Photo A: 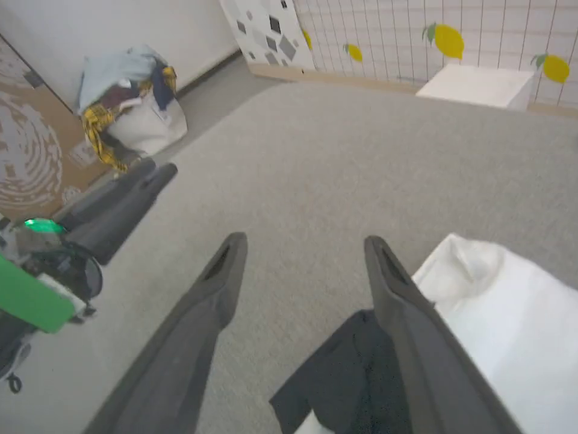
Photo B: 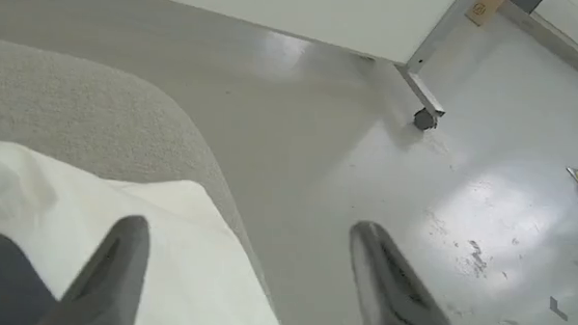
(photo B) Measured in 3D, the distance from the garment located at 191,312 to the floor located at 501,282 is 106 cm.
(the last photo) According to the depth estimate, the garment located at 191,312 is 22 cm from the camera.
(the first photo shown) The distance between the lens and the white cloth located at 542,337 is 16 cm.
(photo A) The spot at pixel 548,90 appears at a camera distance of 67 cm.
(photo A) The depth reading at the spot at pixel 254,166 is 38 cm.
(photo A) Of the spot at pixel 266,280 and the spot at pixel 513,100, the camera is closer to the spot at pixel 266,280.
